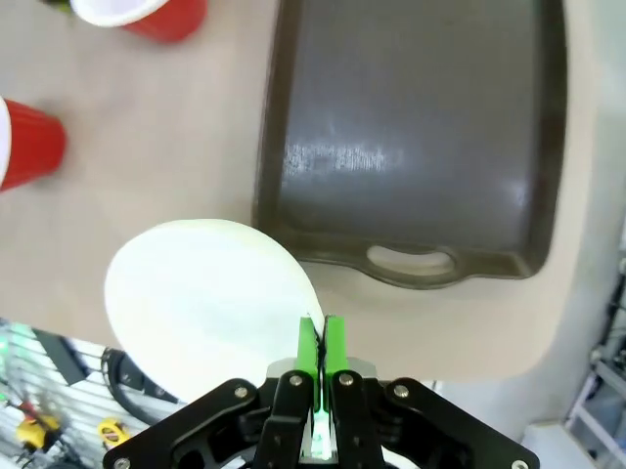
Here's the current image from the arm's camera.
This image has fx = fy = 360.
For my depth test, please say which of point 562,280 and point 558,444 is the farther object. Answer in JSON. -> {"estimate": "point 558,444"}
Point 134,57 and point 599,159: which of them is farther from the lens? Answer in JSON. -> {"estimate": "point 599,159"}
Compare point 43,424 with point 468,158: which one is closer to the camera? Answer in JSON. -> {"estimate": "point 468,158"}
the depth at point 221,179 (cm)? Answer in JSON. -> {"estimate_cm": 30.8}
